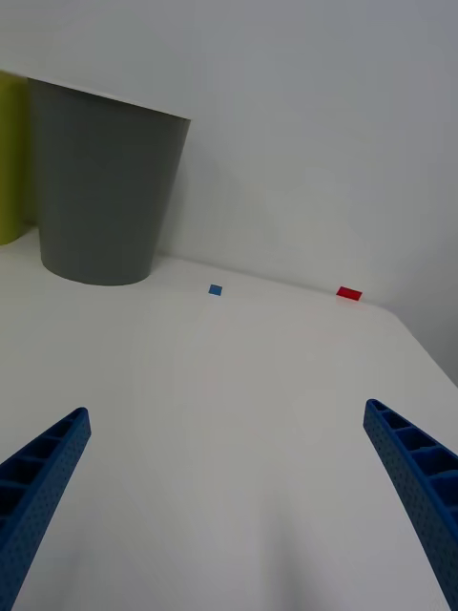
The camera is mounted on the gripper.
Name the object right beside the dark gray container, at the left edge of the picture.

A partly visible yellow object

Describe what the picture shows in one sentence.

A white surface with a dark gray tapered container and part of a yellow object at the left, small blue and red patches near the back edge, and two blue gripper fingers in the foreground.

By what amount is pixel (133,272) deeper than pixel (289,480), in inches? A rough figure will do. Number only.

11

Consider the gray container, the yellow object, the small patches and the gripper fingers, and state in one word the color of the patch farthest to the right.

Red

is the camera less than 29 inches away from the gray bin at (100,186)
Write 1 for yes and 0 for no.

1

